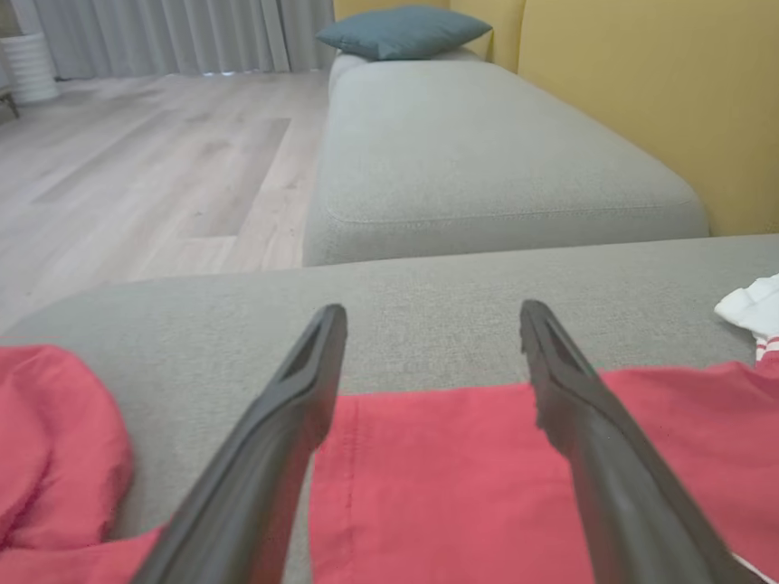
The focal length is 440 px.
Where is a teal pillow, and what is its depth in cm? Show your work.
Position in the image: (413, 31)
Edge pixels: (320, 32), (486, 32)
Size in pixels = 486 - 320 = 166 px
Real size ~ 61.5 cm
Depth = focal length * real size / size in pixels = 440 * 61.5 / 166 = 163.0 cm
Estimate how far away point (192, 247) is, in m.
1.143
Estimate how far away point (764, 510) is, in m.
0.191
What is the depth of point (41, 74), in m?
2.466
